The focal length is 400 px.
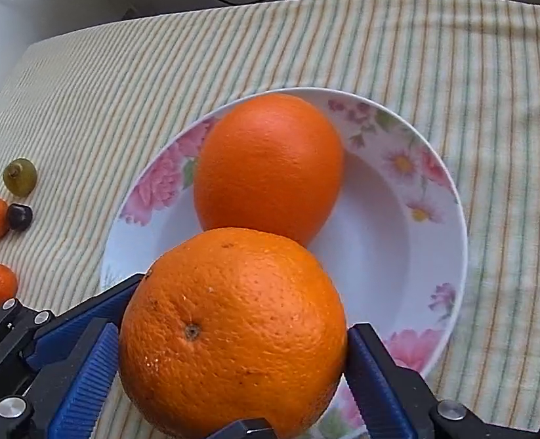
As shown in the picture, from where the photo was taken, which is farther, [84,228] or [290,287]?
[84,228]

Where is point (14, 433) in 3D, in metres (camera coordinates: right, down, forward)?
(-0.049, 0.043, 0.059)

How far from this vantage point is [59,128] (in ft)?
1.107

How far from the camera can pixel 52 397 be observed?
0.236 feet

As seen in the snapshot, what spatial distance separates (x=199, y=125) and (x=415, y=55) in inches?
5.50

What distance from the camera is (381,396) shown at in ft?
0.284

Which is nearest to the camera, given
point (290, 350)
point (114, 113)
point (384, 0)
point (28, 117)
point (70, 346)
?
point (290, 350)

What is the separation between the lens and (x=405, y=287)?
16.0 centimetres

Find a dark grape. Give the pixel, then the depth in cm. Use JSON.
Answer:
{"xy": [20, 217], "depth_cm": 29.1}

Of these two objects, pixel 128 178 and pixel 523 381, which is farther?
pixel 128 178

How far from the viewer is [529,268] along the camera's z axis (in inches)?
6.23

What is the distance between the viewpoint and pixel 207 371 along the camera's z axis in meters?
0.097

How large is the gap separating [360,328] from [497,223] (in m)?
0.108

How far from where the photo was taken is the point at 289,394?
0.099 metres

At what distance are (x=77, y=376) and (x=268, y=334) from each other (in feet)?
0.158

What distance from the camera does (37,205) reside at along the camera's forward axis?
308 millimetres

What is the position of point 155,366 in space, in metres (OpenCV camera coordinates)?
(-0.030, 0.040, 0.101)

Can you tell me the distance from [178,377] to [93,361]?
23 mm

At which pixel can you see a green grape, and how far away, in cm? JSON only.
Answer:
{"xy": [20, 176], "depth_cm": 30.3}

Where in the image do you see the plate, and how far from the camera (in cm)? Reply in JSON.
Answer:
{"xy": [414, 256], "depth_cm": 16.2}
